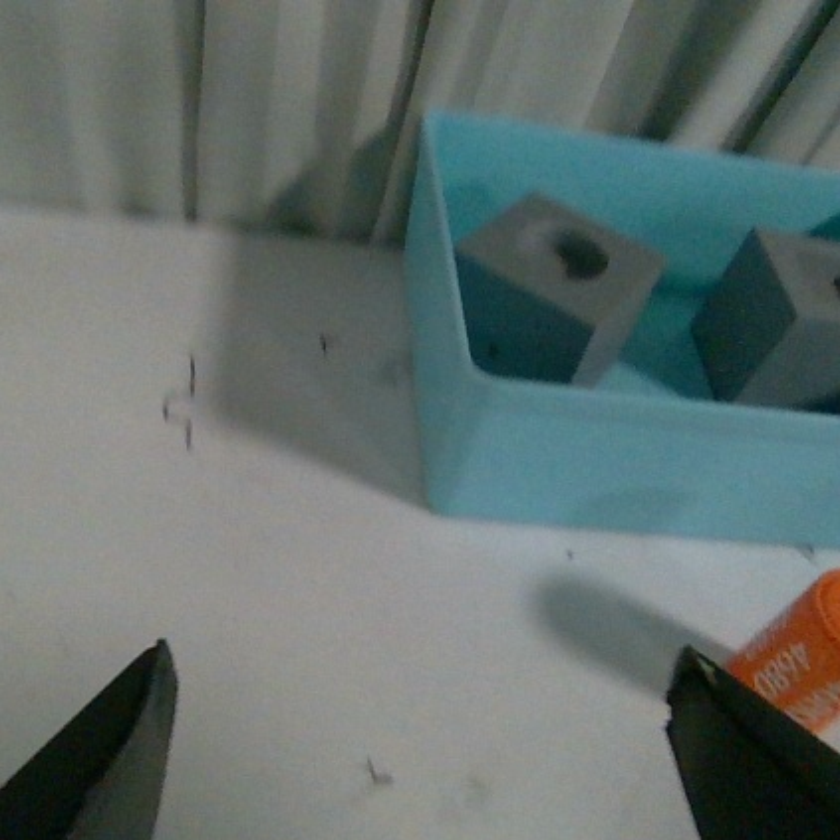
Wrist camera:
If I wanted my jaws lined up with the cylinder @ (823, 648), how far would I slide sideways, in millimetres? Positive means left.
-176

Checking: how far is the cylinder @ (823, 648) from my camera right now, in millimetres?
296

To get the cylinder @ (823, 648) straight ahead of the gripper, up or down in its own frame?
down

